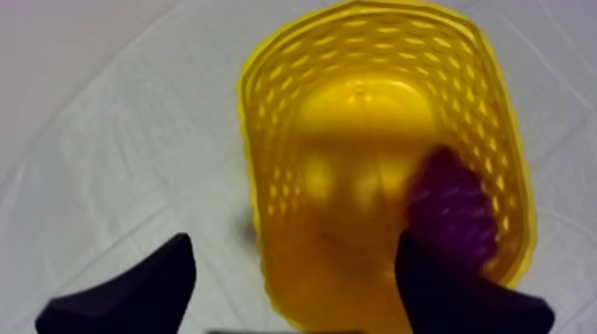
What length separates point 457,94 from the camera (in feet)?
0.868

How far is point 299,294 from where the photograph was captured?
8.94 inches

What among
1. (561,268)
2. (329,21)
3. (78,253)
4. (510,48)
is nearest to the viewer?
(329,21)

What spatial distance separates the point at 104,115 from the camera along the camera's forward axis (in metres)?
0.359

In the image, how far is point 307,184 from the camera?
0.312 meters

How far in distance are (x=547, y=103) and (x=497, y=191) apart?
0.506 ft

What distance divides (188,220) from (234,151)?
0.083 meters

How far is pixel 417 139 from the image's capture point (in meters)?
0.305

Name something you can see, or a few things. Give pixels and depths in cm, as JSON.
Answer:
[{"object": "basket", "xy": [293, 124], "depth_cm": 30.6}]

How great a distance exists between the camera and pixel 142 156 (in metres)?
0.343

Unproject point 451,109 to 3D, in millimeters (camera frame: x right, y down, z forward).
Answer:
(125, -52, 281)

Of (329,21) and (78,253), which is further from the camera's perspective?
(78,253)

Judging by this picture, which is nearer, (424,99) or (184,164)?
(424,99)

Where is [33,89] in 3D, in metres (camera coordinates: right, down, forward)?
(-0.347, -0.100, 0.325)

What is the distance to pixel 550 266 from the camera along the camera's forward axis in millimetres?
269

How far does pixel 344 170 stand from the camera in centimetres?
31.1

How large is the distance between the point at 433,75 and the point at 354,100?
78mm

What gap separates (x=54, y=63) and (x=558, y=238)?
59.1 centimetres
